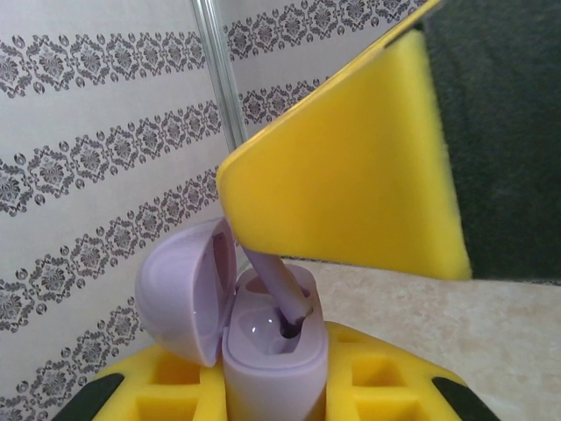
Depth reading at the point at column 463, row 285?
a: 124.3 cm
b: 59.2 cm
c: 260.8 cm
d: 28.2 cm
b
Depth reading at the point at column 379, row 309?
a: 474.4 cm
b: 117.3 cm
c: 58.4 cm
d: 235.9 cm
c
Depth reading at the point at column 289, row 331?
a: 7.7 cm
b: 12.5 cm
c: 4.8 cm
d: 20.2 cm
a
